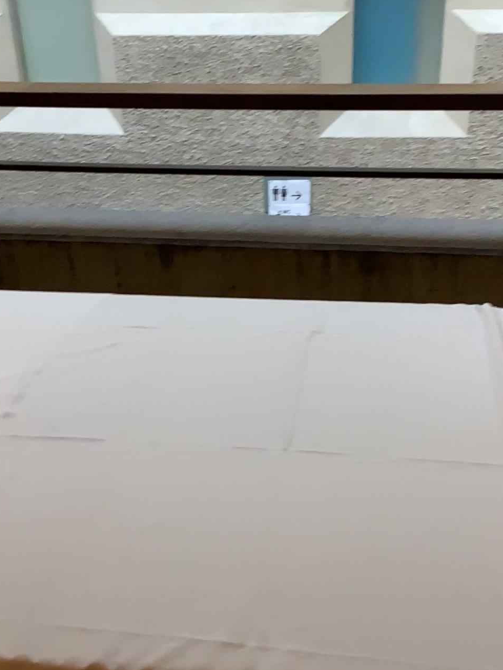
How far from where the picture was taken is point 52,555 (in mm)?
1068

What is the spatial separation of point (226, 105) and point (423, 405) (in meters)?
1.39

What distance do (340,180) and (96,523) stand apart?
159 cm

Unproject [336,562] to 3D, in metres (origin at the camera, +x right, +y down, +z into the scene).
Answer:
(0.10, 0.28, 1.04)

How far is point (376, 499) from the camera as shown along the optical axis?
1131 mm

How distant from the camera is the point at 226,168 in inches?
98.2

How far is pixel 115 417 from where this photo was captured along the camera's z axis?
1.32 m

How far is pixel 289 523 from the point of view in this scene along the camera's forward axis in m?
1.10

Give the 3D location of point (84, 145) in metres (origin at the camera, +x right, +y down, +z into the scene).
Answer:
(-0.51, -0.58, 2.53)

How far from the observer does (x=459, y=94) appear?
2317mm

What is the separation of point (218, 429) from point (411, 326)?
1.44ft

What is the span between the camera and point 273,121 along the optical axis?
2438 millimetres

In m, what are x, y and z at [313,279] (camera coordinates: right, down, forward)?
(0.18, -0.16, 2.40)

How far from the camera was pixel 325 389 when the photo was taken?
136 centimetres

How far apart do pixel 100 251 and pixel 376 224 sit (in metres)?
0.85

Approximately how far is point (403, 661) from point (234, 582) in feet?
0.70

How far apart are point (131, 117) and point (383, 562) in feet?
5.88

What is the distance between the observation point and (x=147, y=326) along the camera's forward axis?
5.14 feet
